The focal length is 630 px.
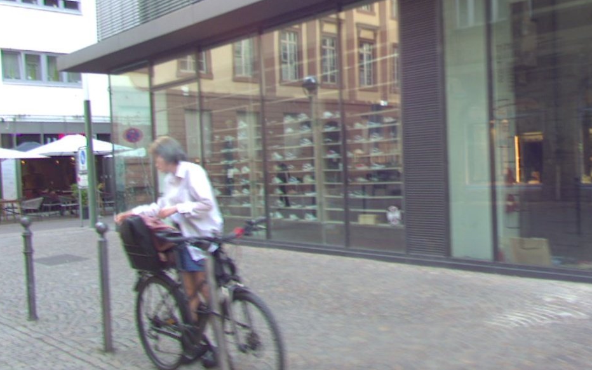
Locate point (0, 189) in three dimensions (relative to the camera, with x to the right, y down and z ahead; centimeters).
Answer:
(-1051, 13, 2535)

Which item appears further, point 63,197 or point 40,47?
point 63,197

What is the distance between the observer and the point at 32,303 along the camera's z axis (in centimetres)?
823

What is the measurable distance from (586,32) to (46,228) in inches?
639

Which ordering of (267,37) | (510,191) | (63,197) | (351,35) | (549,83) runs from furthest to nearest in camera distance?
1. (63,197)
2. (549,83)
3. (267,37)
4. (351,35)
5. (510,191)

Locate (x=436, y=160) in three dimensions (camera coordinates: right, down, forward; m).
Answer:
(1.83, -0.30, 7.98)

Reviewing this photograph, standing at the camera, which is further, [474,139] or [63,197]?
[63,197]

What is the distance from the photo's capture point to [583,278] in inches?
248

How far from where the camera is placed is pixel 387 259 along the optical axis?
28.9 ft

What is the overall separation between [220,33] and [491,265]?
6.81m

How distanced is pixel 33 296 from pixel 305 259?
3561mm

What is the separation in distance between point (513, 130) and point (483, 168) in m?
0.61

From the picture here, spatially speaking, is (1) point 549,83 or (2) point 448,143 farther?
(1) point 549,83

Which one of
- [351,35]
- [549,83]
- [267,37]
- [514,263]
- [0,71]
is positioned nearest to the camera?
[514,263]

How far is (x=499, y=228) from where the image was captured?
23.9 feet

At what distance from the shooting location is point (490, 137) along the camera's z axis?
7.29 metres

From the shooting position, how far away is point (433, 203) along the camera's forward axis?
809 cm

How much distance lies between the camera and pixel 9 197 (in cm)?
2554

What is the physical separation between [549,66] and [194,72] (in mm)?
10225

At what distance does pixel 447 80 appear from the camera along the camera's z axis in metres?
7.95

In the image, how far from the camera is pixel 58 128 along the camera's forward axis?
26.6m

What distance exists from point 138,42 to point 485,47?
24.8ft

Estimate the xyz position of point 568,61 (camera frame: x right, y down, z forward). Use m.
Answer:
(7.57, -3.34, 16.59)
